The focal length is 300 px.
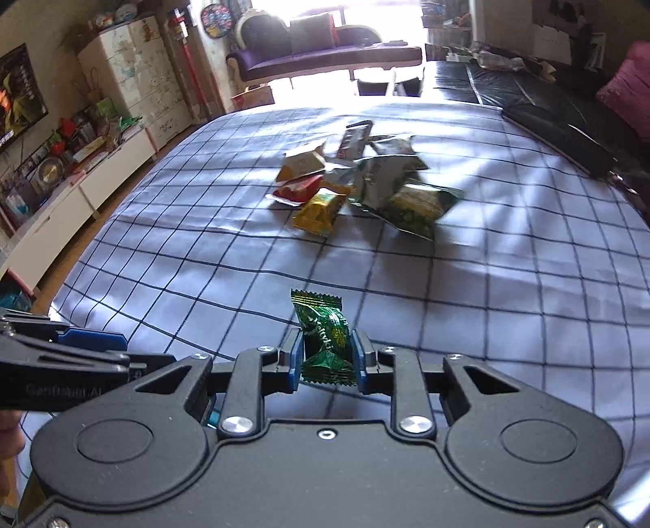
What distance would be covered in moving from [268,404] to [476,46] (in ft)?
6.882

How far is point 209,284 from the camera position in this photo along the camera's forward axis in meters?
0.227

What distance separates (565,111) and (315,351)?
1.438 m

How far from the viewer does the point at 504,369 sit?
0.148 m

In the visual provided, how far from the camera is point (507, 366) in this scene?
5.86 inches

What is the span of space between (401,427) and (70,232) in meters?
2.219

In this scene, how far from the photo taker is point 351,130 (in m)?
0.305

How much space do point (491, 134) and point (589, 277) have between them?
211mm

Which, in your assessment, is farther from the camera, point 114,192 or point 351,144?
point 114,192

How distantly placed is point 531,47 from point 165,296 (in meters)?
2.317

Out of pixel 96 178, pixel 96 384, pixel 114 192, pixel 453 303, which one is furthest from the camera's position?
pixel 114 192

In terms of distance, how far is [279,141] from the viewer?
0.362 metres

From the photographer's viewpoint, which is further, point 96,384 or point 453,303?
point 453,303

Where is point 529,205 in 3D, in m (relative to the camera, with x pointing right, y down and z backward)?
(0.176, -0.052, -0.222)

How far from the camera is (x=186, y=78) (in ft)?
6.915

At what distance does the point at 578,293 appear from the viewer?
0.537 ft

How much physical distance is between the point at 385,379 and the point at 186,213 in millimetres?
286

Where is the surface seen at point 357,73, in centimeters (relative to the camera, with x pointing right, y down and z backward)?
(28.1, -188.4, -256.1)

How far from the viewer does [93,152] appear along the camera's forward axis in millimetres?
1620

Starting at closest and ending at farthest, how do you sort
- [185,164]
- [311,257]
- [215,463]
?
1. [215,463]
2. [311,257]
3. [185,164]

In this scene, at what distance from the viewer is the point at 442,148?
29.4cm

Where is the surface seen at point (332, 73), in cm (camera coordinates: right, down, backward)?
(2.8, -188.4, -257.9)

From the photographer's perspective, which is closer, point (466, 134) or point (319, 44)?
point (466, 134)
